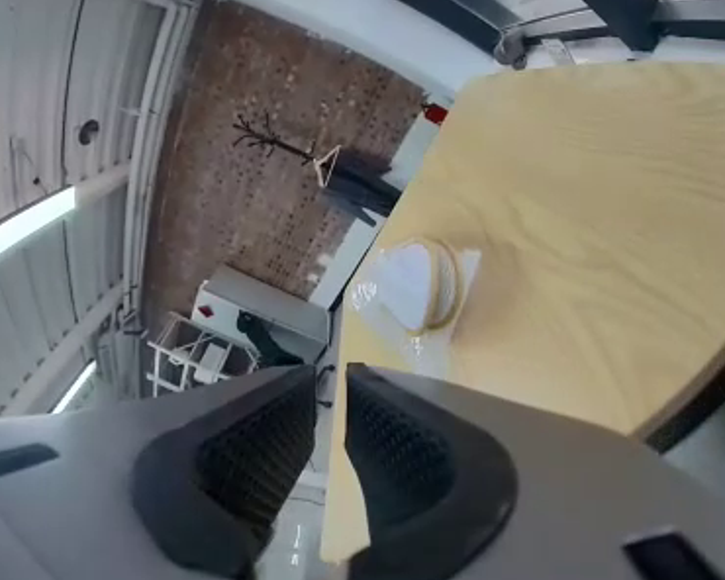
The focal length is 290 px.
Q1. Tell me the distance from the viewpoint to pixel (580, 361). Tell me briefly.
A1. About 0.18 m from the camera.

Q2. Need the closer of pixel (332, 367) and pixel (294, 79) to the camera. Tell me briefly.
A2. Pixel (294, 79) is nearer.

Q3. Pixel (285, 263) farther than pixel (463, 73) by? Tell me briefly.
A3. 2.12 m, approximately.

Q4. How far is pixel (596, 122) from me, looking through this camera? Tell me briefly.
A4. Pixel (596, 122) sits about 0.20 m away.

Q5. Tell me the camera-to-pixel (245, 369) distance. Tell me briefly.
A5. 4.36 m from the camera.

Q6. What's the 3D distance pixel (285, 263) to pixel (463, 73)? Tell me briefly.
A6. 2.65 m

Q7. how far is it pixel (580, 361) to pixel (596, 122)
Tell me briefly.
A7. Looks like 0.20 m.

